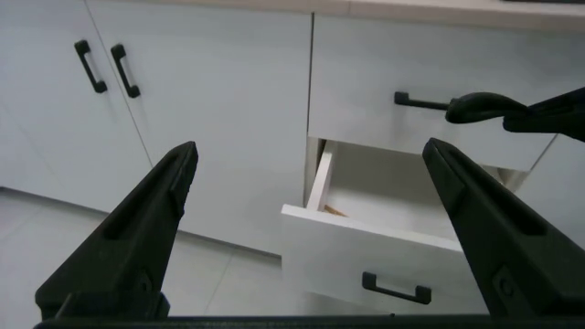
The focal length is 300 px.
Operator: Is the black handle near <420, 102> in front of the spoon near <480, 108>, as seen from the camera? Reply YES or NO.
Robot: NO.
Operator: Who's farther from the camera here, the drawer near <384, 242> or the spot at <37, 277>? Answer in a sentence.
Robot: Checking the drawer near <384, 242> against the spot at <37, 277>, the farther from the camera turns out to be the spot at <37, 277>.
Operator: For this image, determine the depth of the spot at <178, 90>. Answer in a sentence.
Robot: The spot at <178, 90> appears at a camera distance of 21.7 inches.
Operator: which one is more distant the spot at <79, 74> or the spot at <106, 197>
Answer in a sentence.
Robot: Of the pair the spot at <79, 74> and the spot at <106, 197>, the one farther out is the spot at <106, 197>.
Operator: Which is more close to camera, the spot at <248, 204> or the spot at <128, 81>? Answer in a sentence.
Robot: Between the spot at <248, 204> and the spot at <128, 81>, the one more in the foreground is the spot at <128, 81>.
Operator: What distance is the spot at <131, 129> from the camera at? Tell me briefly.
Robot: The spot at <131, 129> is at a depth of 25.6 inches.
